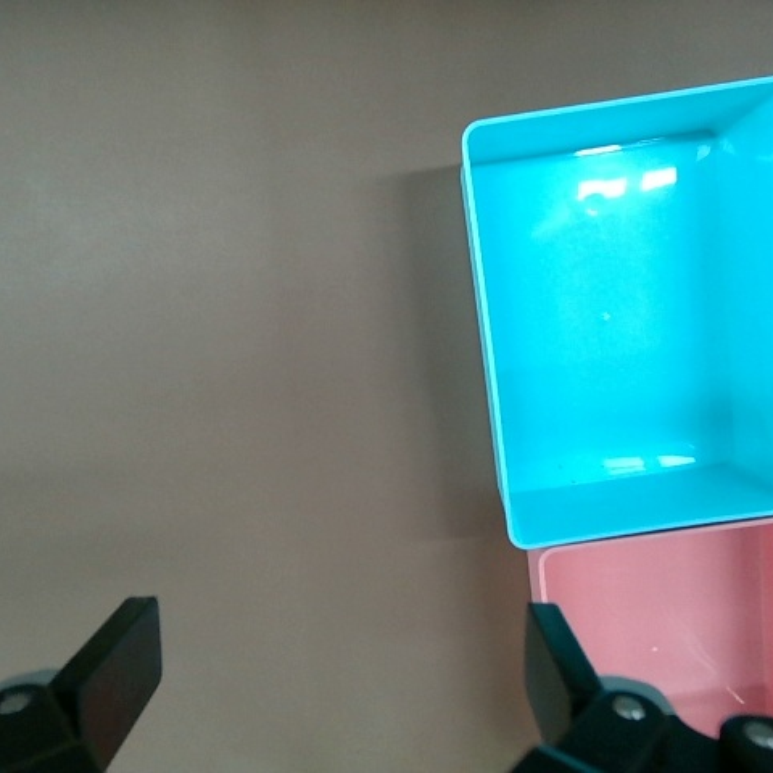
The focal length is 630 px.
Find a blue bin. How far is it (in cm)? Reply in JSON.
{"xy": [636, 226], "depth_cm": 54.3}
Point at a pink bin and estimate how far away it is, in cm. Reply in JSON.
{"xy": [727, 615], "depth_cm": 59.7}
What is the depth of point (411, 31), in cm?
51.8
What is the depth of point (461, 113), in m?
0.53
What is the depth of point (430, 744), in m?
0.62
